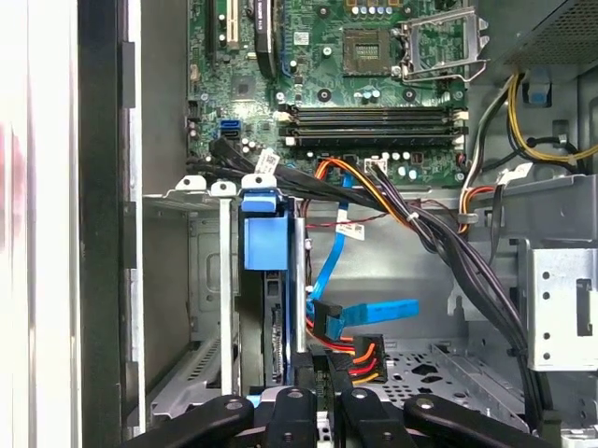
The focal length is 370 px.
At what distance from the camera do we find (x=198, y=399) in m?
0.204

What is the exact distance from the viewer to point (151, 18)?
21.1 centimetres

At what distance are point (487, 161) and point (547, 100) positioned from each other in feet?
0.260

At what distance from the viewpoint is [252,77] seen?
1.067ft

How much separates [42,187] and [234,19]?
0.236 m

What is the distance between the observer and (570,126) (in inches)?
13.10

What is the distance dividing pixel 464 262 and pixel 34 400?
15.60 inches

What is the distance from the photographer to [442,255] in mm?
258

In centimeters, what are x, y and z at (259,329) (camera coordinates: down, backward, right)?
(5.2, -19.0, -1.9)

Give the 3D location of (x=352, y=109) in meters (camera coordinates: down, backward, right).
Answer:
(-0.102, -0.319, 0.048)

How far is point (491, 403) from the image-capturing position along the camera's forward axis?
0.738ft

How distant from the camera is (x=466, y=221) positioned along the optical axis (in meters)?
0.298

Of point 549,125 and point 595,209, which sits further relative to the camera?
point 549,125

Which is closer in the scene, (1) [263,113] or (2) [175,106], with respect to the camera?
(2) [175,106]

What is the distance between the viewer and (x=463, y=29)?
0.319 m

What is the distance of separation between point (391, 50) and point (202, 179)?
9.16 inches

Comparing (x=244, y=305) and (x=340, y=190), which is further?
(x=340, y=190)
